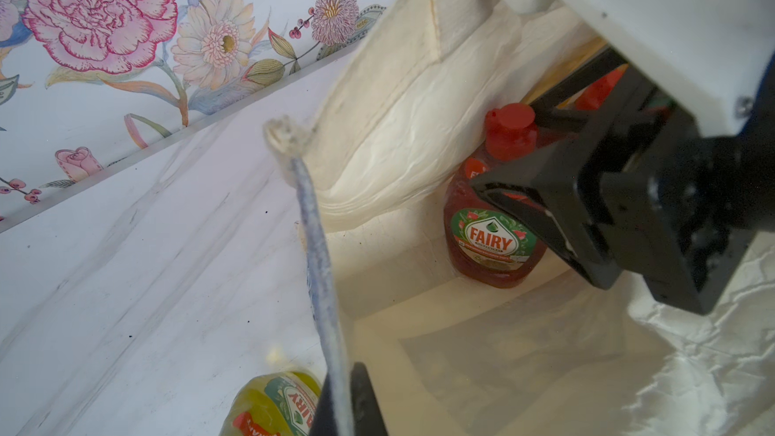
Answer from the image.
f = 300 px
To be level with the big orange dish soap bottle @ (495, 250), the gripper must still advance 14.9 centimeters.
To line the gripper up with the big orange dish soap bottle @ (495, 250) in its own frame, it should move 12.4 centimeters to the right and 5.2 centimeters down.
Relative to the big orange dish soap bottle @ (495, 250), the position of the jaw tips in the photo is lower.
